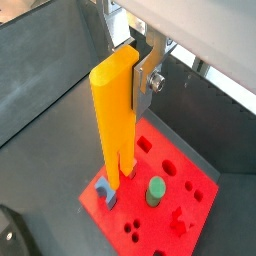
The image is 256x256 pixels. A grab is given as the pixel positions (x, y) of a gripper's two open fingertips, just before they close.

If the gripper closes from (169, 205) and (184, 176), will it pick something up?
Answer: No

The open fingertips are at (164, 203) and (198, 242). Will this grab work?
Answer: Yes

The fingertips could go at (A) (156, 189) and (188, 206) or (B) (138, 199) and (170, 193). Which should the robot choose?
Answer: B

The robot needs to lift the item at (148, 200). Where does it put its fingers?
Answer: [[143, 183], [165, 203]]

